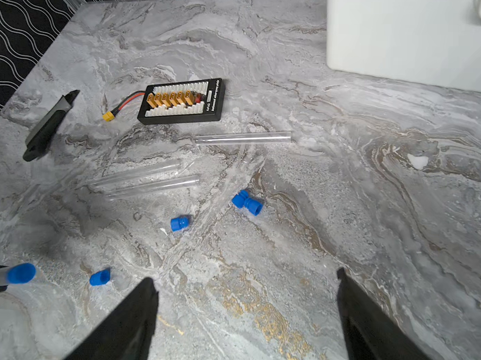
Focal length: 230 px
Operator: To bring the blue stopper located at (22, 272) to the black connector board located at (188, 102), should the robot move it toward the left or the right side of the image?
(1) left
(2) right
Robot: (2) right
Operator: For grasp planning: is the width of the black connector board located at (188, 102) more than 100 mm?
(1) Yes
(2) No
Robot: (2) No
Operator: I need the image direction: is the tube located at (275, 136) up or down from the blue stopper in this shot?
(1) up
(2) down
Robot: (1) up
